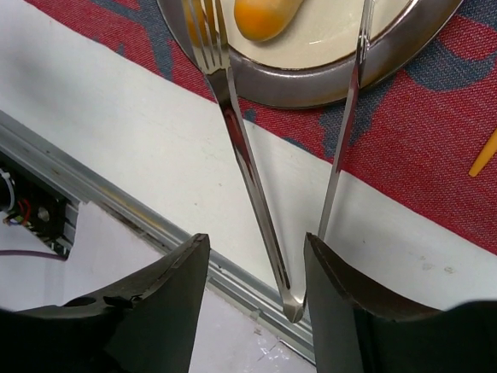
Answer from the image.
- Getting the red cloth at x=426, y=122 to the plate at x=301, y=69 means moving it which way on screen, right or left?
= left
- Would a 9.2 inches advance along the gripper axis move the fingertips beyond the level of the plate at x=301, y=69?
= yes
- Would a 6 inches advance of the gripper push its fingertips past the spot where they're even with the red cloth at x=426, y=122?
= yes
